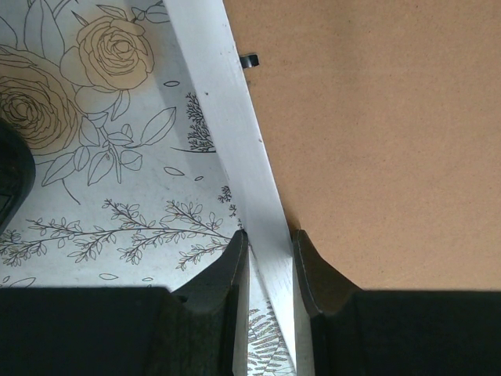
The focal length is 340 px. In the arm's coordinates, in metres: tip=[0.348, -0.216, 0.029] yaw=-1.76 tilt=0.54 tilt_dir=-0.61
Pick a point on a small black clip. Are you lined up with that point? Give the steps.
Small black clip: pixel (249, 60)
Where the gripper would land: (267, 219)
Error right in the picture ≈ -0.007 m
Error up in the picture ≈ 0.072 m
Picture right, in the arm's axes = (cos(yaw), sin(yaw)) = (cos(-1.76), sin(-1.76)) = (-0.188, -0.982)
Picture up, in the arm's axes = (-sin(yaw), cos(yaw)) = (0.982, -0.188)
Move = error right × picture right + error up × picture up = -0.007 × (-0.188, -0.982) + 0.072 × (0.982, -0.188) = (0.072, -0.007) m
Target = tip + move = (0.348, -0.216) + (0.072, -0.007) = (0.420, -0.223) m
Distance to move = √(0.072² + (-0.007)²) = 0.072 m
Lined up (within 0.02 m)? 0.072 ≥ 0.02, so no
